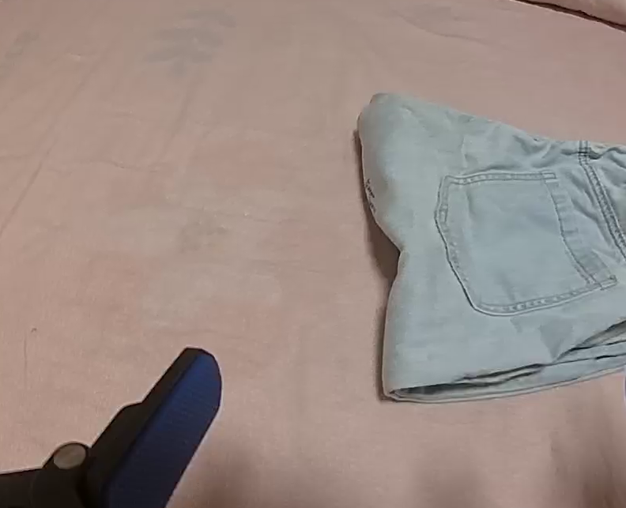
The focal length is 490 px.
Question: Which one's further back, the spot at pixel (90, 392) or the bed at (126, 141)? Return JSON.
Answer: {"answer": "bed at (126, 141)"}

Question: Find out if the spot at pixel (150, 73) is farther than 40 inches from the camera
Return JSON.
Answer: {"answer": false}

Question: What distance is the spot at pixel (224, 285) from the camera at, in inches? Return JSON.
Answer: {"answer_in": 11.7}

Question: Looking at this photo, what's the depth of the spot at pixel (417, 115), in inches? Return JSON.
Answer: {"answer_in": 13.4}

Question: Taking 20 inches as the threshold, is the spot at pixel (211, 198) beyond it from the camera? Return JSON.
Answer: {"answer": false}

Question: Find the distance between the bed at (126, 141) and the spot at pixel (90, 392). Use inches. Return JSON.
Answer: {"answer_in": 8.3}

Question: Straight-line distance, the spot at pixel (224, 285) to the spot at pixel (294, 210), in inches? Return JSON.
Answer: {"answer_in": 3.0}

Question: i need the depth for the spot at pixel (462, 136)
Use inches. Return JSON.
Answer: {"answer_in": 12.9}

